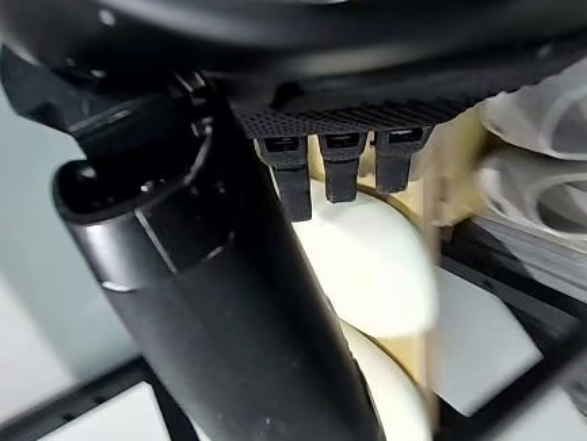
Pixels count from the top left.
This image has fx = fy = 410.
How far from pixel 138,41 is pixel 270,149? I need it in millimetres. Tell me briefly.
It comes to 71 mm.
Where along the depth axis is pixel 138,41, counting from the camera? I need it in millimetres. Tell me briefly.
Roughly 48 mm from the viewpoint.
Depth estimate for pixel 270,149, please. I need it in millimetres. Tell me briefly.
It's roughly 118 mm from the lens.
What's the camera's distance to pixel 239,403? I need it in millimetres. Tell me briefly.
Maybe 65 mm.
